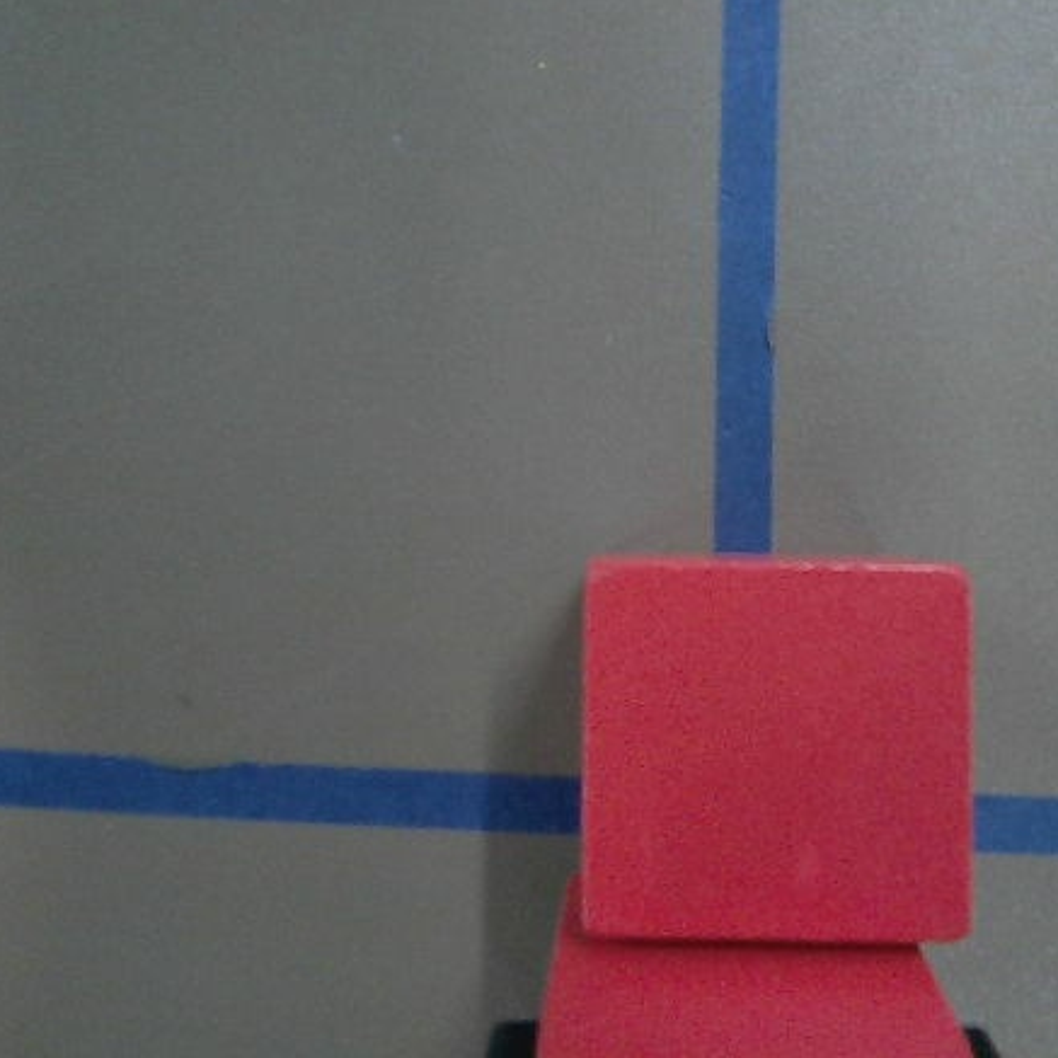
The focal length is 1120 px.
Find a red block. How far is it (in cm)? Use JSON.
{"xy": [780, 700], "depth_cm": 14.7}
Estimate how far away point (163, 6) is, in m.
0.201
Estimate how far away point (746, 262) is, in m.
0.198
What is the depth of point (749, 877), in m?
0.147
